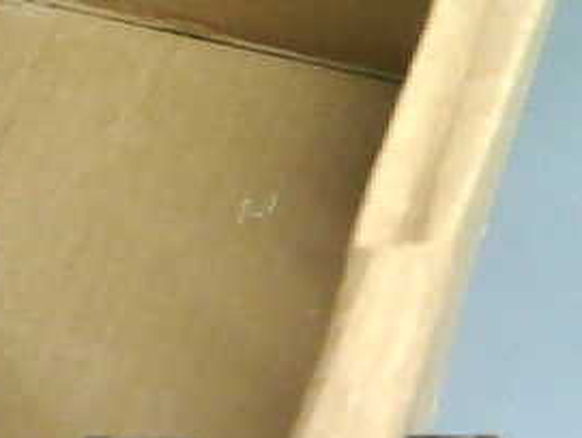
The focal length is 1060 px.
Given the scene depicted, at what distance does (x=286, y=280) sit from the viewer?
0.311m

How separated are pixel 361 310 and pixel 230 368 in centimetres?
19.8

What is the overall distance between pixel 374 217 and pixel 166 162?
227mm

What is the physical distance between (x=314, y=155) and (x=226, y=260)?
0.144 ft

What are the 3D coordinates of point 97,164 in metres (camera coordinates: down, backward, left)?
(-0.017, -0.334, 0.061)

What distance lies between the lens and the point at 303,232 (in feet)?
1.043

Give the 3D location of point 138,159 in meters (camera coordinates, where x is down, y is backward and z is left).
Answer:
(-0.019, -0.334, 0.048)

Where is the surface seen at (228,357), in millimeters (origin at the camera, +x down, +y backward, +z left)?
(39, -300, 18)

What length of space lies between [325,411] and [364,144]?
23.8 centimetres

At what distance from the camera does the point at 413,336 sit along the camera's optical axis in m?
0.105

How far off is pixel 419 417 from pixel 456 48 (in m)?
0.041

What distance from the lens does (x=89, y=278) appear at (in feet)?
1.037

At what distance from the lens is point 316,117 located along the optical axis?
0.335m

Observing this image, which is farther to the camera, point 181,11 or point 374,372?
point 181,11

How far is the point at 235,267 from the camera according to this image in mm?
314

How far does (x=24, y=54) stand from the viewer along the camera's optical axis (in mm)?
353

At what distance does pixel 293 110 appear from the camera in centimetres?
33.6

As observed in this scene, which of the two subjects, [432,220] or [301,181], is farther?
[301,181]

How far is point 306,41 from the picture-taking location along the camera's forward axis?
1.095ft

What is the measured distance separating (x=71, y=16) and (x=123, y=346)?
120 mm
